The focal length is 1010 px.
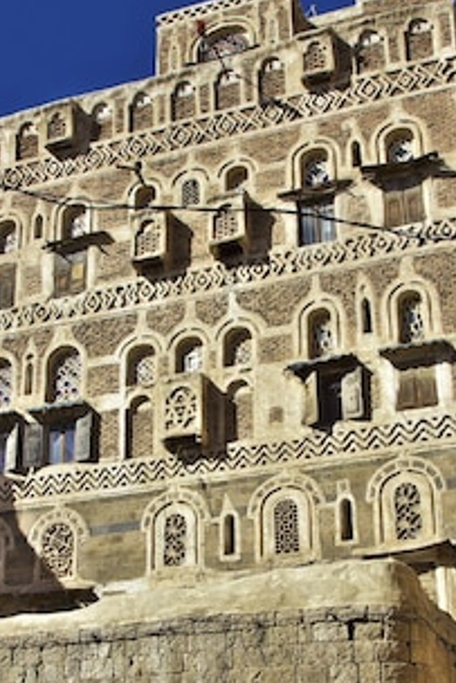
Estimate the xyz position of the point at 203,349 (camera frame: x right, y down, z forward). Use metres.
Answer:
(-0.53, 0.19, 21.95)

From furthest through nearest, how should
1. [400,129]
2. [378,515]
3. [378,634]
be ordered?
1. [400,129]
2. [378,515]
3. [378,634]

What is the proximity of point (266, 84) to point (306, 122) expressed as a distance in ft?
5.63

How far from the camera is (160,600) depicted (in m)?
10.1

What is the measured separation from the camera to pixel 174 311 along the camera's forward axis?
22616 mm

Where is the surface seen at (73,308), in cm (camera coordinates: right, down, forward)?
(-359, -73, 2364)

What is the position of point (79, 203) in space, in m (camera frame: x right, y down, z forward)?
(-3.47, -3.18, 24.22)

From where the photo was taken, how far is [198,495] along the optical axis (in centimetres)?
2033

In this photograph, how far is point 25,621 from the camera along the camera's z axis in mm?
10600

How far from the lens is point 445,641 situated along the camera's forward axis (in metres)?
10.4

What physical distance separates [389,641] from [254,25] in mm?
19957

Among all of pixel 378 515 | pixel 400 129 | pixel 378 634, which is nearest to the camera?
pixel 378 634

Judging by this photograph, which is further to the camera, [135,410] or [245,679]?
[135,410]

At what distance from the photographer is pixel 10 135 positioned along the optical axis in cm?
2678

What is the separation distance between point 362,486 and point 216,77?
441 inches

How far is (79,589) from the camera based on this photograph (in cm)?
2039

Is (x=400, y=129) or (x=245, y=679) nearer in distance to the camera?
(x=245, y=679)

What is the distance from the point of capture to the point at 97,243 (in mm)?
24236

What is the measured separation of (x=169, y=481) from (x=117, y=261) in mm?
5847

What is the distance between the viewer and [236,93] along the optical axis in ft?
81.6

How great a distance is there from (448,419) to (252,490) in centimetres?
408

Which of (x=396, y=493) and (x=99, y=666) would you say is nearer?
(x=99, y=666)

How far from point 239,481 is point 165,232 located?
20.3 feet
